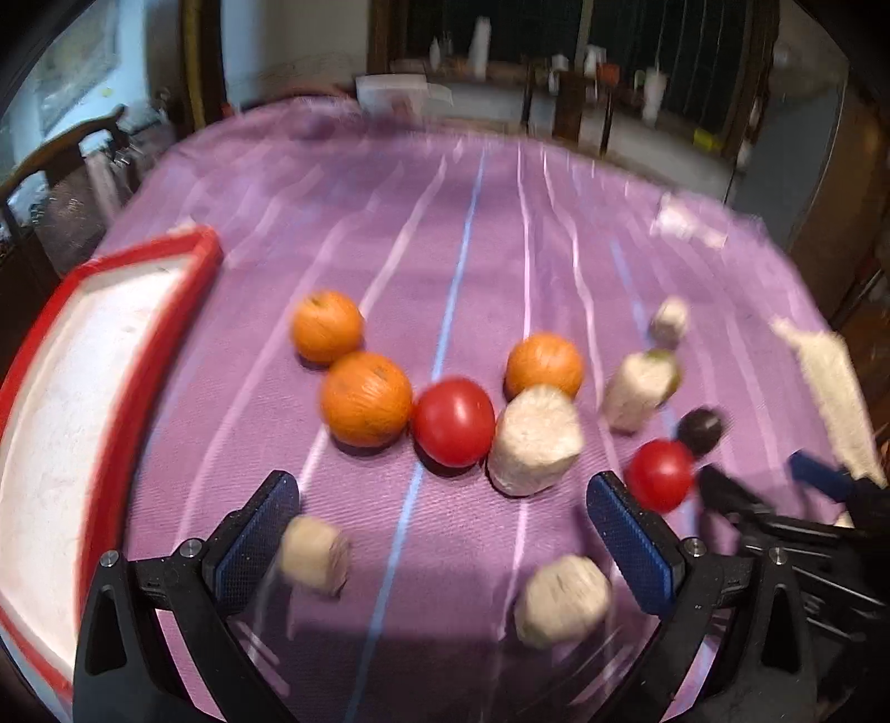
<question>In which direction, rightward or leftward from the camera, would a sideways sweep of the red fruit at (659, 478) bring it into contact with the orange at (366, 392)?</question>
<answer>leftward</answer>
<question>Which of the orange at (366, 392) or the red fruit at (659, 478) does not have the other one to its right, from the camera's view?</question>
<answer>the red fruit</answer>
